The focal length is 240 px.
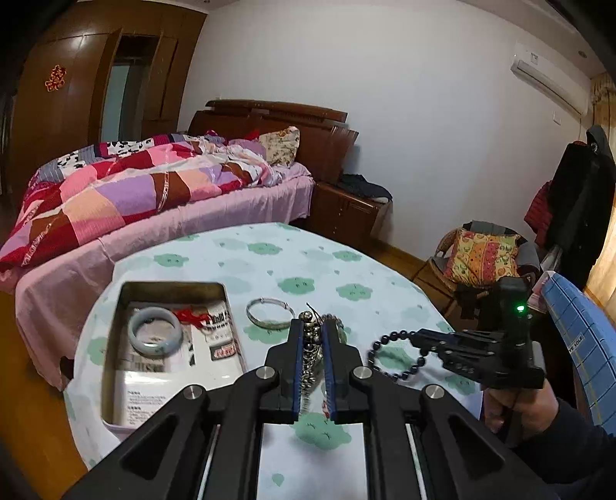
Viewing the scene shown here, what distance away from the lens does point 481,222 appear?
1.145 metres

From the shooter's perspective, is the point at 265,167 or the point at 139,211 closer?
the point at 139,211

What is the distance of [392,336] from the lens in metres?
0.301

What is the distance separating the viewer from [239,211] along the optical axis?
44.64 inches

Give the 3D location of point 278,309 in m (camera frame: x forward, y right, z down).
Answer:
(0.354, -0.049, 0.068)

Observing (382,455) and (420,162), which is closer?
(382,455)

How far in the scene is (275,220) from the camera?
1.454 m

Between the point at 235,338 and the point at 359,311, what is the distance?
21.1cm

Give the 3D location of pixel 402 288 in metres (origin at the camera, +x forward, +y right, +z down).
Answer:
(0.463, 0.191, 0.048)

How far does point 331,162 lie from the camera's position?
1.730m

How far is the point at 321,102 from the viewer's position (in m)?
1.762

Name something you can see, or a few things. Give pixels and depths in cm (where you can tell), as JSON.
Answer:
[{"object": "cushioned chair", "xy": [481, 262], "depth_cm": 95.8}, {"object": "metal bead chain", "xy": [308, 358]}, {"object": "open tin box", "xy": [169, 285], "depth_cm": 27.5}, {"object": "bed", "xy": [154, 192], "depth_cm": 76.6}, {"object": "round table", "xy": [293, 265], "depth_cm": 45.5}, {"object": "pale jade bangle", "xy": [155, 335]}]

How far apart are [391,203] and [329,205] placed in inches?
22.30

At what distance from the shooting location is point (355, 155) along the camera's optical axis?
6.055ft

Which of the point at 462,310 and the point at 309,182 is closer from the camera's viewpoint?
the point at 462,310

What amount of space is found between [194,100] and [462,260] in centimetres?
352.7

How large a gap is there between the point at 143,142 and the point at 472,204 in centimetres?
286.4

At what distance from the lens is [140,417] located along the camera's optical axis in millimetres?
147
